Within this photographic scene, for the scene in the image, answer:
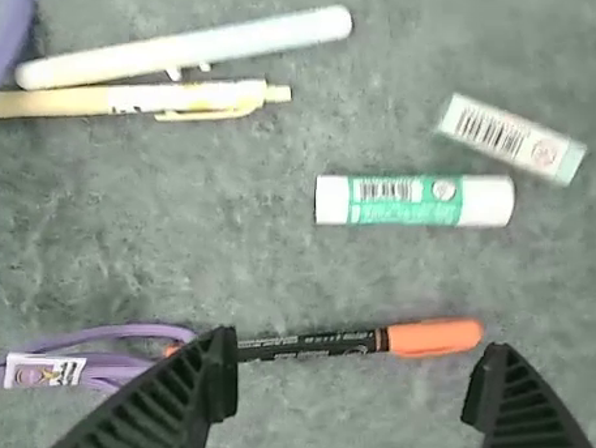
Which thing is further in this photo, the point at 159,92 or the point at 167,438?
the point at 159,92

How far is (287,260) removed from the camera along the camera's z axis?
0.869ft

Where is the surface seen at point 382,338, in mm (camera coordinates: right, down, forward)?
(37, 50, 255)

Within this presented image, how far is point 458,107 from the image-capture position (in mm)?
247

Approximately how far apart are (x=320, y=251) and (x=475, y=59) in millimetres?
106

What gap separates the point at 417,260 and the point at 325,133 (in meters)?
0.070

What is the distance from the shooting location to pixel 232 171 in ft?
0.859

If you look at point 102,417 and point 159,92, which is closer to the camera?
point 102,417

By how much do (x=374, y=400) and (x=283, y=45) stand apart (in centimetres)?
16.3

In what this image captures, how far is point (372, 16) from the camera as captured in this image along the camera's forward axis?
0.847 feet

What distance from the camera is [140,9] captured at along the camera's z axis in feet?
0.843

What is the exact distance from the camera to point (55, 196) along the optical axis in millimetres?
262

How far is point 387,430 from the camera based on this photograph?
270 millimetres

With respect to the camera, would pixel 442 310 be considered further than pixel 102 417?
Yes

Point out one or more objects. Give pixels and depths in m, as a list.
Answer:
- small eraser (509,137): 0.247 m
- green-labelled glue stick (415,197): 0.245 m
- orange cap (434,337): 0.255 m

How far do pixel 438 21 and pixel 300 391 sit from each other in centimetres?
17.4

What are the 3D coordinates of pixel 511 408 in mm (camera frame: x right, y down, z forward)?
(38, 33, 105)

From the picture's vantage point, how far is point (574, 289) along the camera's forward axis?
0.876 ft
